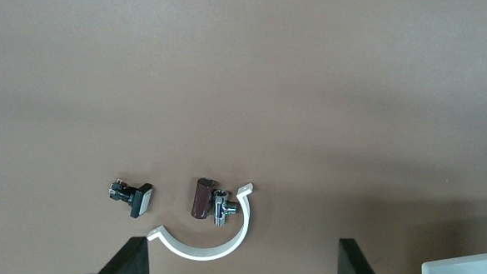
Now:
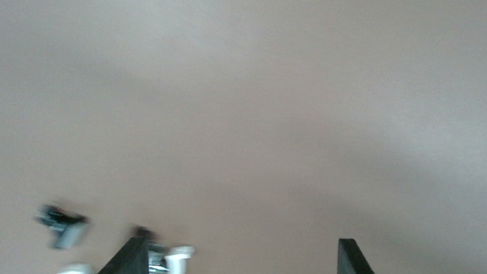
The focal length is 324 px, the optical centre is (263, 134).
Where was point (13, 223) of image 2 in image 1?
[88, 206]
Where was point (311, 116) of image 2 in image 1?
[331, 32]
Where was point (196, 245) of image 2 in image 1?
[254, 181]
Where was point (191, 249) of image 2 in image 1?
[250, 186]
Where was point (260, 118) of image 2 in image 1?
[285, 47]
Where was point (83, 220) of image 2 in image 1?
[148, 186]
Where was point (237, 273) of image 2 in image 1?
[298, 197]
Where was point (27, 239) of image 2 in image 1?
[104, 217]
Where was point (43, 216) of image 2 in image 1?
[113, 191]
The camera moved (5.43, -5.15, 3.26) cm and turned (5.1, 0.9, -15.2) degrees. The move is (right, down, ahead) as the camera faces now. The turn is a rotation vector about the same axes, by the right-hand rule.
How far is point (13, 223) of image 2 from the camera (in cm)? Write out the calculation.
Match in image 1: (88, 206)
Lens distortion: small
Corrected for the turn = (88, 206) rotated by (-5.1, -0.9, 15.2) degrees = (61, 186)
Shift in x = 61 - 13 = 48 px
Pixels from centre = 61 - 263 = -202 px
Depth = (focal length * move right - pixels from centre * move ahead) / shift = (324 * 5.43 - (-202) * 3.26) / 48 = (1759.32 - (-658.52)) / 48 = 2417.84 / 48 = 50.4 cm
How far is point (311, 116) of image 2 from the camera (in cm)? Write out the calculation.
Match in image 1: (331, 32)
Lens distortion: small
Corrected for the turn = (331, 32) rotated by (-5.1, -0.9, 15.2) degrees = (344, 83)
Shift in x = 344 - 311 = 33 px
Pixels from centre = 344 - 263 = 81 px
Depth = (focal length * move right - pixels from centre * move ahead) / shift = (324 * 5.43 - 81 * 3.26) / 33 = (1759.32 - 264.06) / 33 = 1495.26 / 33 = 45.3 cm
